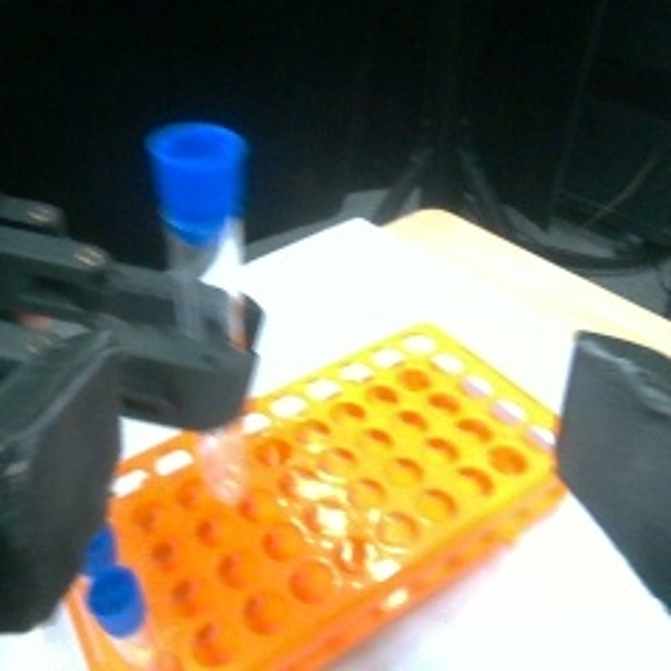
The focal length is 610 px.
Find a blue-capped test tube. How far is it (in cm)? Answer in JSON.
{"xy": [194, 149], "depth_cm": 11.8}
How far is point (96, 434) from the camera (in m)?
0.083
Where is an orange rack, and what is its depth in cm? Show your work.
Pixel: (401, 462)
Opposite edges: (289, 387), (396, 617)
Size in the image = sqrt((396 - 289)^2 + (617 - 387)^2) = 254 px
Actual size ≈ 12.6 cm
Distance = focal length * actual size / size in the image = 610 * 12.6 / 254 = 30.3 cm
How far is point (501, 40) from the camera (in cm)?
130.1
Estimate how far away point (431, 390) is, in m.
0.328
